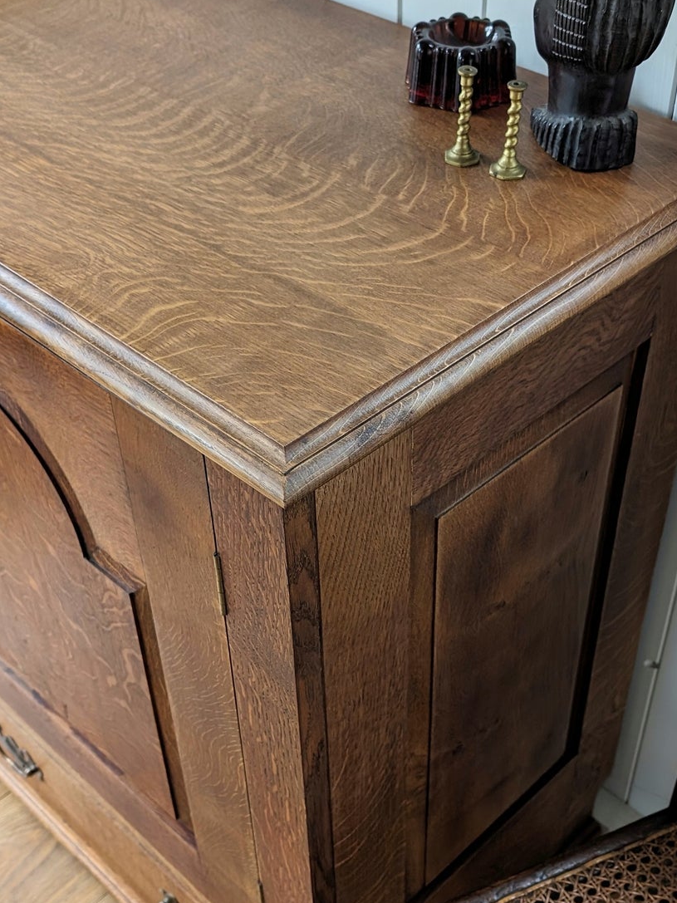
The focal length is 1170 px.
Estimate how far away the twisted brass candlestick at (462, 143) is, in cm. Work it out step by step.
Endpoints: (462, 65), (462, 168)
True span ≈ 7.1 cm
Apparent span = 168 − 65 = 103 px
Distance from the camera = focal length × true span / apparent span = 1170 × 7.1 / 103 = 80.7 cm
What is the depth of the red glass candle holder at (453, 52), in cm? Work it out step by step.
Endpoints: (407, 64), (516, 64)
True span ≈ 8.0 cm
Apparent span = 516 − 407 = 109 px
Distance from the camera = focal length × true span / apparent span = 1170 × 8.0 / 109 = 85.9 cm
